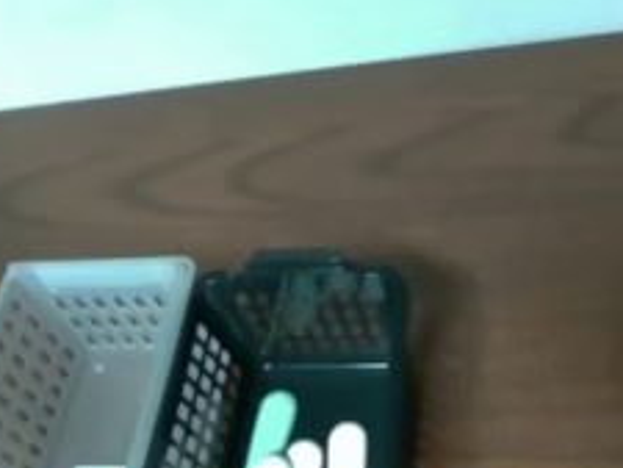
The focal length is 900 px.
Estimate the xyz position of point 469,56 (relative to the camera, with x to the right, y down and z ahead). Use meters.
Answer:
(0.120, -0.132, 0.673)

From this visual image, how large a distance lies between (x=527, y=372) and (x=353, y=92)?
27.2 centimetres

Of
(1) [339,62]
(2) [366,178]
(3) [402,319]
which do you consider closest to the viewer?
(3) [402,319]

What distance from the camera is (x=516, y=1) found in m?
0.636

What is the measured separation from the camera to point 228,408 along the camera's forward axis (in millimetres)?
521

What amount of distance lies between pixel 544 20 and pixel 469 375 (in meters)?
0.280

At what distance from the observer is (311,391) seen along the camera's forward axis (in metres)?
0.533

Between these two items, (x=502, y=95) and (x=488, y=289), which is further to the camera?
(x=502, y=95)

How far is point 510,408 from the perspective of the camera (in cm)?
49.5

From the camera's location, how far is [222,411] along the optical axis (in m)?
0.518

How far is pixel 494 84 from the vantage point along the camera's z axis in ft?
2.125

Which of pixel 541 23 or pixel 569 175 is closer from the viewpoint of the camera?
pixel 569 175

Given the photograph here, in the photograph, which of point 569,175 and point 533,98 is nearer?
point 569,175

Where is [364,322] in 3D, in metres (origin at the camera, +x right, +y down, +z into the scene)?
(0.031, 0.050, 0.503)

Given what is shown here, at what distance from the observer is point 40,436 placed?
55.0cm

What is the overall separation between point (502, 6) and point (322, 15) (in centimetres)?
13.0

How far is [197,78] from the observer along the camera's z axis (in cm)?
73.6

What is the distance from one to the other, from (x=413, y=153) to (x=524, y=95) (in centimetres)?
9.0

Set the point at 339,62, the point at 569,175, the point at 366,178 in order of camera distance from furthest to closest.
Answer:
1. the point at 339,62
2. the point at 366,178
3. the point at 569,175

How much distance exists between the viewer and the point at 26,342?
54.6 centimetres

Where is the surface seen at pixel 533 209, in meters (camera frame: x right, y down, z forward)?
(0.144, -0.016, 0.572)

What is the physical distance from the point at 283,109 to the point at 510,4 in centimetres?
18.4

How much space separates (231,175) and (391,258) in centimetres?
15.2
